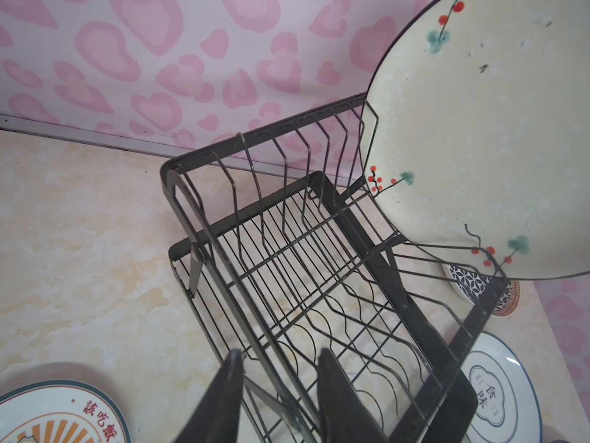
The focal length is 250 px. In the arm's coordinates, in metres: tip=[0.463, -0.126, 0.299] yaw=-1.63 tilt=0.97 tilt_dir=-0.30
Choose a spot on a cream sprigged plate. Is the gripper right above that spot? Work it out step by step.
Cream sprigged plate: pixel (508, 133)
Where the gripper would land: (211, 354)
Offset right in the image ≈ 0.159 m
Offset up in the image ≈ 0.130 m
Image right, in the arm's axes = (cos(yaw), sin(yaw)) = (cos(-1.63), sin(-1.63)) = (-0.059, -0.998)
Image up, in the arm's axes = (-sin(yaw), cos(yaw)) = (0.998, -0.059)
Move = offset right × image right + offset up × image up = 0.159 × (-0.059, -0.998) + 0.130 × (0.998, -0.059) = (0.120, -0.166) m
New position = tip + move = (0.463, -0.126) + (0.120, -0.166) = (0.583, -0.292) m
Length of the move = √(0.120² + (-0.166)²) = 0.205 m
Lined up (within 0.02 m)? 0.205 ≥ 0.02, so no
